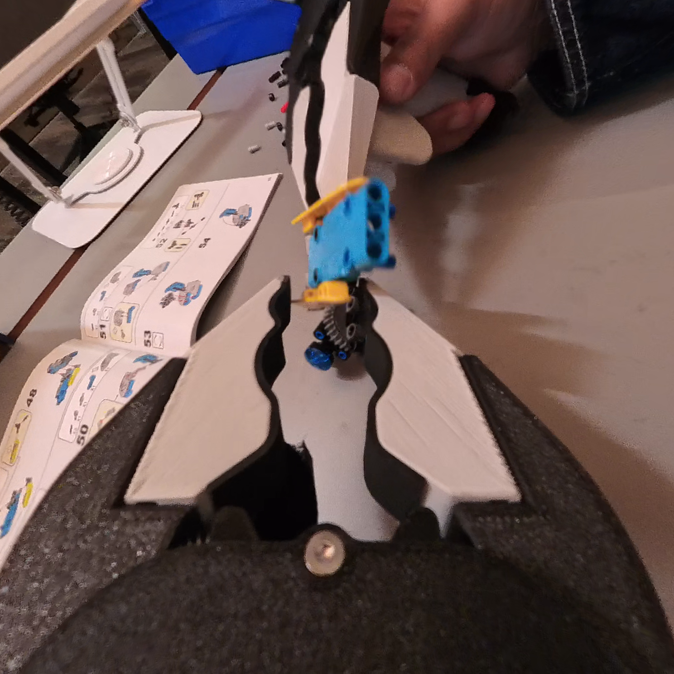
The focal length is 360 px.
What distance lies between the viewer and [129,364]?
24.5 cm

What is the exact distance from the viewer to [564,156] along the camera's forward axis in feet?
0.724

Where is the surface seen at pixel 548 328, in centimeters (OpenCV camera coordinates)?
(10.2, -0.5, 17.9)

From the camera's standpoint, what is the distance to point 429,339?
10.1 centimetres

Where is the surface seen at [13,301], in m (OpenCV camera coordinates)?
(-0.345, -0.039, 0.380)

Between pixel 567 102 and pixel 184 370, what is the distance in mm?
271

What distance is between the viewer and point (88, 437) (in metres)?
0.228

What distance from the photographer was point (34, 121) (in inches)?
72.94

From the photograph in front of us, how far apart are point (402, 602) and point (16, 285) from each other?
0.510 metres

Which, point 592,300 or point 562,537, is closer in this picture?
point 562,537

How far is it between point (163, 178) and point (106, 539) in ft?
1.392

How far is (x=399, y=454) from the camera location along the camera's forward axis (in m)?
0.071

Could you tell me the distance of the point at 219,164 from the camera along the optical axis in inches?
14.38

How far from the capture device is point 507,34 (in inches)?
7.52

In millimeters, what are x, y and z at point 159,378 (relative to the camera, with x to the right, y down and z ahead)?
(-42, 10, 86)

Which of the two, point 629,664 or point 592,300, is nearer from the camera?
point 629,664

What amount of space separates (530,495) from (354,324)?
0.125 meters

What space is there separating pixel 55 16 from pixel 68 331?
0.269m

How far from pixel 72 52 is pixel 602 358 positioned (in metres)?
0.461

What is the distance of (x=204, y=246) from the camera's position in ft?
0.979
